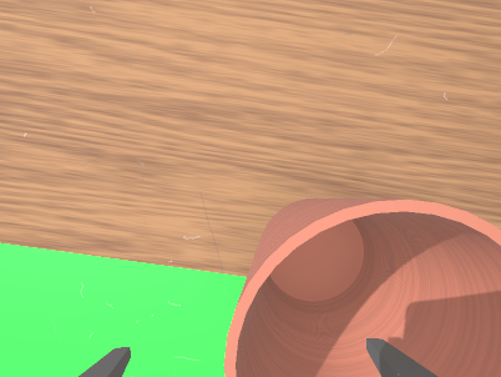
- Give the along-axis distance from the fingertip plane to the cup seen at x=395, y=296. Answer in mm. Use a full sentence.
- The forward offset of the cup seen at x=395, y=296 from the gripper's fingertips along the gripper's axis is 43mm.
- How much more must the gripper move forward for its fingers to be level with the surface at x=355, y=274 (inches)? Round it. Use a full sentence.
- Depth-wise, along the approach, the surface at x=355, y=274 lies in front of the fingers by 3in.
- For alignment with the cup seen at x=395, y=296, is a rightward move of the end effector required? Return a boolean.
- True
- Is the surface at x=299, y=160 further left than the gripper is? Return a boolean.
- False
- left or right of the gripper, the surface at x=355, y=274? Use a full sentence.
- From the hand's current position, the surface at x=355, y=274 is to the right.
